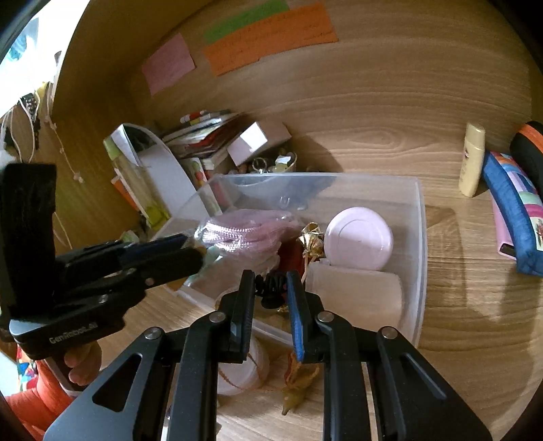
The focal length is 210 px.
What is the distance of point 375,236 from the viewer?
0.154 meters

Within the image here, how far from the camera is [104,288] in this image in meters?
0.078

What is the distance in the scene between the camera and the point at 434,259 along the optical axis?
6.39 inches

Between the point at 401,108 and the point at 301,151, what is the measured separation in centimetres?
17.6

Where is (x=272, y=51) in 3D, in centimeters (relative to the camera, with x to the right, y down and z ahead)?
(0.6, -24.6, 22.0)

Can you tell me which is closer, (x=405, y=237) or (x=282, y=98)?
(x=405, y=237)

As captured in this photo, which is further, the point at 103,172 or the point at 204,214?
the point at 103,172

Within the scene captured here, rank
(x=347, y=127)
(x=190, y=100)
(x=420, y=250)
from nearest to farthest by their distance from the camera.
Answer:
(x=420, y=250) < (x=347, y=127) < (x=190, y=100)

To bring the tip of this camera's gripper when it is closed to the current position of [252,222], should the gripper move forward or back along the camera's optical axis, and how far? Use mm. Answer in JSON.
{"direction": "forward", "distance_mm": 57}

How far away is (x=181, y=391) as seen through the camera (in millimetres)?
41

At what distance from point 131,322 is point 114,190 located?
29.5cm

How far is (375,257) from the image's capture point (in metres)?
0.153

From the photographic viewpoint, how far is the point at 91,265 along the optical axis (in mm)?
116

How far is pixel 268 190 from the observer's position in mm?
257

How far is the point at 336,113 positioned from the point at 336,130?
28 millimetres

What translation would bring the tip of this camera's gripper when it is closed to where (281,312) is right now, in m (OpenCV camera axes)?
(0.011, 0.043, 0.053)

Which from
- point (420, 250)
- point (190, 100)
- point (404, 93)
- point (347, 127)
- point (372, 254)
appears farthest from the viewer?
point (190, 100)

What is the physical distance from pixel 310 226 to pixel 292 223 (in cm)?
2.3

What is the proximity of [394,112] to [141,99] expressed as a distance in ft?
1.682

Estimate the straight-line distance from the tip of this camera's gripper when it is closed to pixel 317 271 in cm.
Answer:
3.2

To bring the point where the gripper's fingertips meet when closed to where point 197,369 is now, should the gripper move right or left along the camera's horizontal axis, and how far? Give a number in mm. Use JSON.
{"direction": "left", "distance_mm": 23}

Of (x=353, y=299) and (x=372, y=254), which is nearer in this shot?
(x=353, y=299)

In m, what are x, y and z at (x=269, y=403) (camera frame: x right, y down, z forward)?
(0.001, 0.142, 0.124)

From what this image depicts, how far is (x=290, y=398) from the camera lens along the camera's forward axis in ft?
0.380

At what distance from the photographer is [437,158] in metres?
0.221

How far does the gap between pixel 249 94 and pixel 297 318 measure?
325 millimetres

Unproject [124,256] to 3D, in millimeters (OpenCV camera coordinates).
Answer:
(-106, 22, 127)
